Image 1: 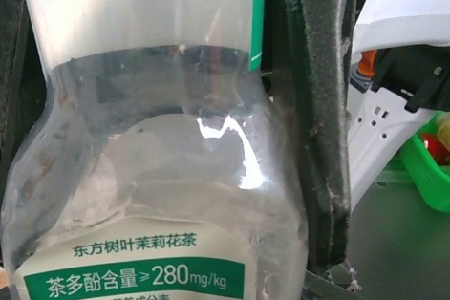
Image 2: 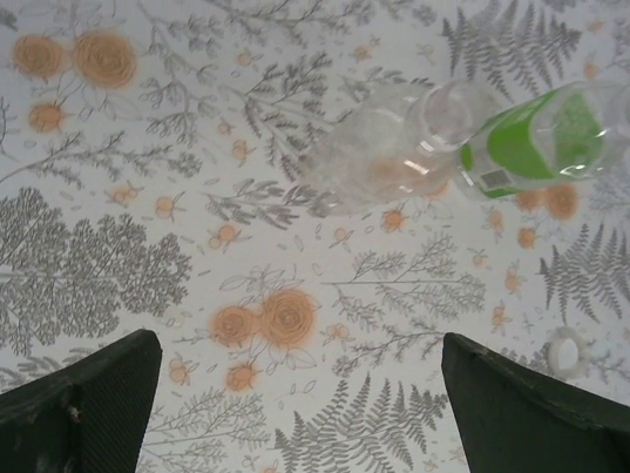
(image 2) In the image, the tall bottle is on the right.
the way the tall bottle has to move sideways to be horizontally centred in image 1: right.
